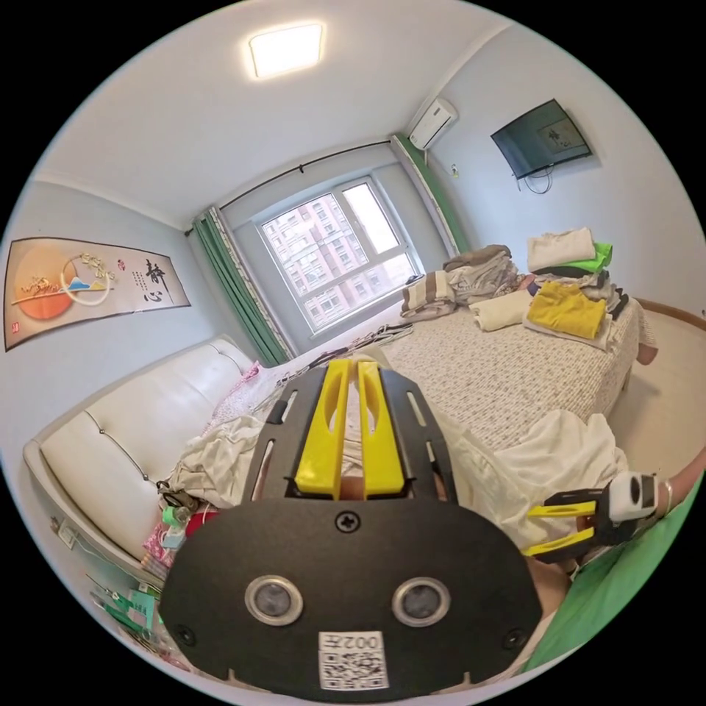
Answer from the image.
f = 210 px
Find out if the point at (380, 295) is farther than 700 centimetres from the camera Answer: no
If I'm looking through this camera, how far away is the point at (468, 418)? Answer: ~51.2 centimetres
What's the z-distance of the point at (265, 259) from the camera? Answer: ~256.7 centimetres
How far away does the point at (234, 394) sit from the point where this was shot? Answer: ~148.1 centimetres
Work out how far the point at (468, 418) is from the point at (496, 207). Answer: ~292.2 centimetres
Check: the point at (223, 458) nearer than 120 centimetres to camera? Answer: yes
